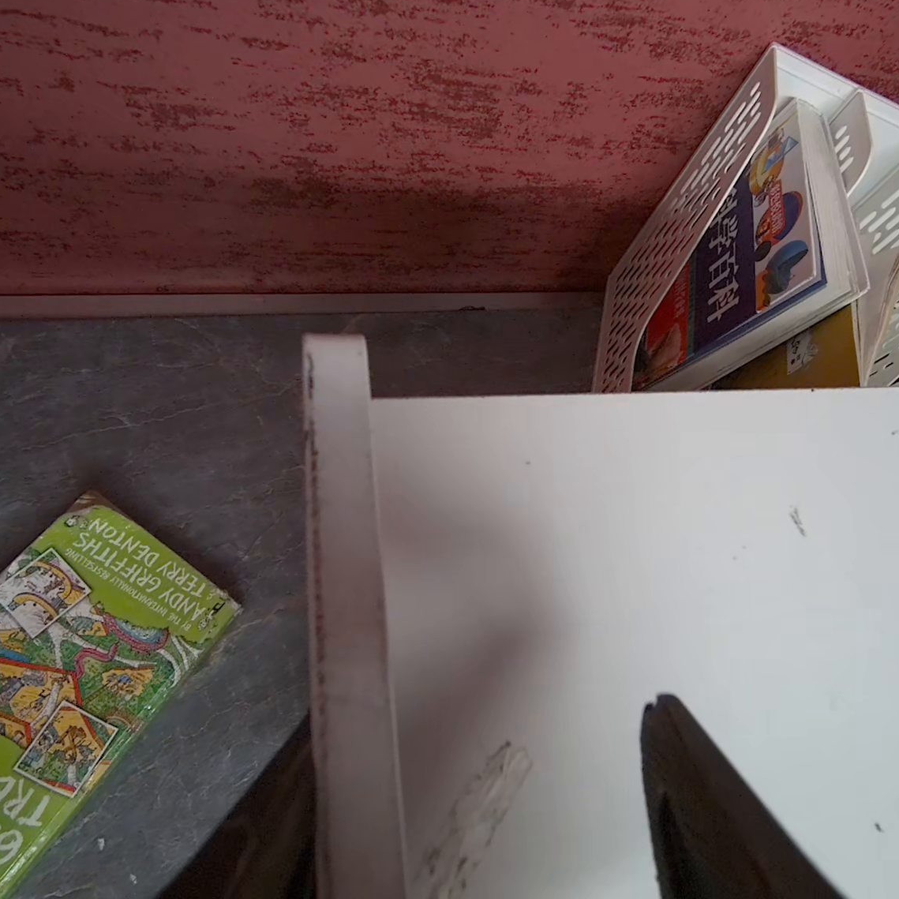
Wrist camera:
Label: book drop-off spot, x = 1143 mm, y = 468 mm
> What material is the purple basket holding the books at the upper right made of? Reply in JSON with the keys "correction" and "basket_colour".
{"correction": "The basket is not purple, and its material can't be told for certain from the photo.", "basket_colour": "white"}
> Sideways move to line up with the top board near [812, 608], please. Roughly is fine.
81 mm to the right
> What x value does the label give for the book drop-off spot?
1143 mm
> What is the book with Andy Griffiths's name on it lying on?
The dark grey marbled surface
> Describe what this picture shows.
A white board stands over a dark grey marbled surface by a reddish wall, with a colourful comic-style book lying at the left, a perforated holder of books at the upper right, and dark gripper fingers at the bottom.
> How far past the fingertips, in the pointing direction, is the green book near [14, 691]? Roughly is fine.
Roughly 160 mm
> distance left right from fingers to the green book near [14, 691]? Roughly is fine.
298 mm to the left
